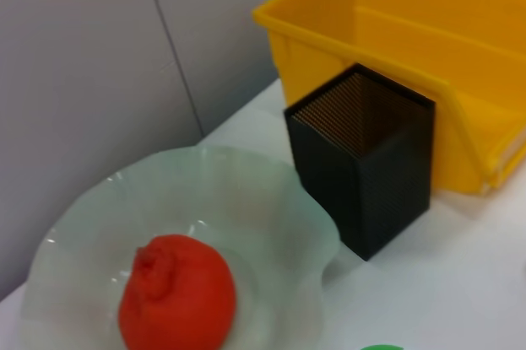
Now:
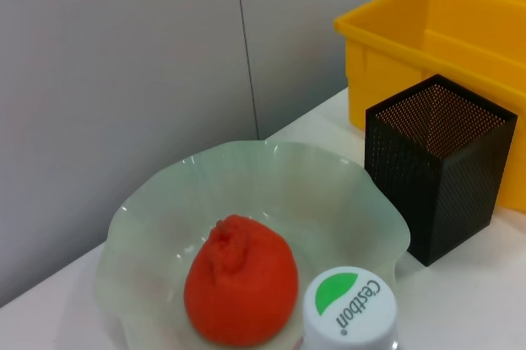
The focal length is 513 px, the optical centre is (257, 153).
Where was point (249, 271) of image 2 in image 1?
[176, 296]
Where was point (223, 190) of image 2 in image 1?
[156, 204]
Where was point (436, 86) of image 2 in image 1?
[357, 75]
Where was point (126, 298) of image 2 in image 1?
[54, 336]
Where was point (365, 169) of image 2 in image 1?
[294, 168]
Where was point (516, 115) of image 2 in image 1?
[433, 102]
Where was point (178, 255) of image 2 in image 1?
[113, 279]
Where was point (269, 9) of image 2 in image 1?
[191, 3]
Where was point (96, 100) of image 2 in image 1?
[9, 126]
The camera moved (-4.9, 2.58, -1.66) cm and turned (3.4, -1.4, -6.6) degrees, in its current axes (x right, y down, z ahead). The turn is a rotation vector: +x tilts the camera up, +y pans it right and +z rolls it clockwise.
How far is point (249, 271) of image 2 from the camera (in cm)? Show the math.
Match in image 1: (176, 296)
Lens distortion: small
With the camera's turn undone = (176, 296) rotated by (-3.4, 1.4, 6.6) degrees = (170, 319)
Disparity in x = 170 − 249 = -79 px
Pixels from centre = 170 − 257 = -87 px
Depth = (focal length × move right − pixels from centre × move ahead) / disparity = (513 × (-4.9) − (-87) × (-1.66)) / (-79) = (-2513.7 − 144.42) / (-79) = -2658.12 / (-79) = 33.6 cm
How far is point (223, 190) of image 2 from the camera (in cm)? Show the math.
Match in image 1: (156, 204)
Lens distortion: small
With the camera's turn undone = (156, 204) rotated by (-3.4, 1.4, 6.6) degrees = (161, 223)
Disparity in x = 161 − 223 = -62 px
Pixels from centre = 161 − 257 = -96 px
Depth = (focal length × move right − pixels from centre × move ahead) / disparity = (513 × (-4.9) − (-96) × (-1.66)) / (-62) = (-2513.7 − 159.36) / (-62) = -2673.06 / (-62) = 43.1 cm
